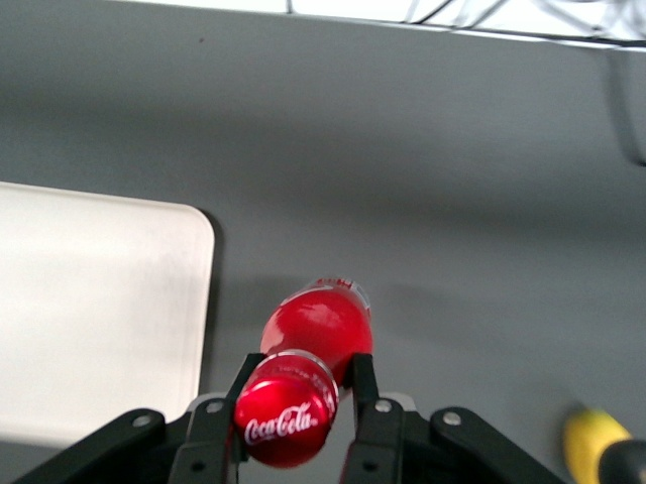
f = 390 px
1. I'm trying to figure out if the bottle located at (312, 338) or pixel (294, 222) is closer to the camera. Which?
The bottle located at (312, 338)
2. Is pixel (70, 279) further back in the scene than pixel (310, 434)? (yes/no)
Yes
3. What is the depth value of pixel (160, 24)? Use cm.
About 40.6 cm
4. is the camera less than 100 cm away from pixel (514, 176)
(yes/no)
Yes
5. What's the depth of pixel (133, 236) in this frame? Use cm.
About 41.3 cm
